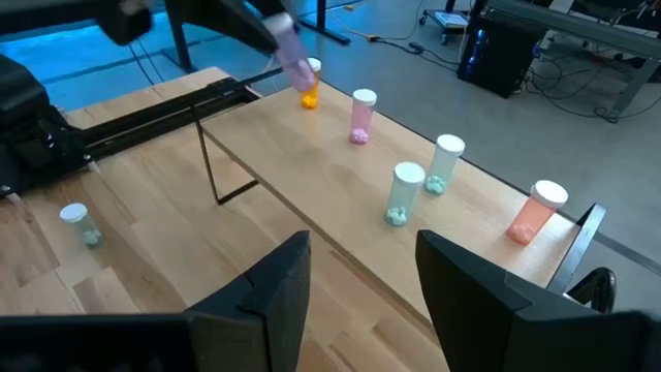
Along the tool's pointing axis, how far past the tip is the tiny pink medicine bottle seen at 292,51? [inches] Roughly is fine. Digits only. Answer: 8
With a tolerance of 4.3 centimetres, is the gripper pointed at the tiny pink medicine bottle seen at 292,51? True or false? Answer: False
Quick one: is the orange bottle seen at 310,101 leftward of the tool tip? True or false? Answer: True
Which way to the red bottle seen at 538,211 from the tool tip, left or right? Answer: right
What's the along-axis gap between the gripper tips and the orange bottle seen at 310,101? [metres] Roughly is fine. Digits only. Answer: 0.37
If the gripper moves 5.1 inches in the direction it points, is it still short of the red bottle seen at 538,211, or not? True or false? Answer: True
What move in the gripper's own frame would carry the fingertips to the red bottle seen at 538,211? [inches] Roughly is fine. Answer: 6 right, 3 down, 7 forward
